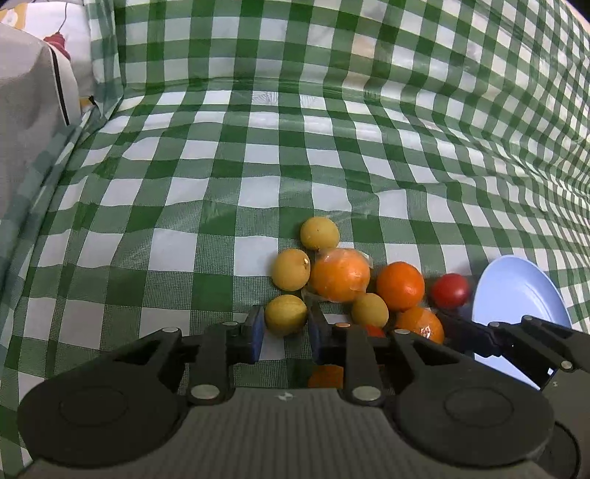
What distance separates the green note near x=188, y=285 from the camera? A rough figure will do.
green note not found
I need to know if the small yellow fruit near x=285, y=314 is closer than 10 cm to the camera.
no
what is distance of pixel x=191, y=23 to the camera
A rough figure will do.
~24 cm
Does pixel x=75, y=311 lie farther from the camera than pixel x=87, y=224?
no
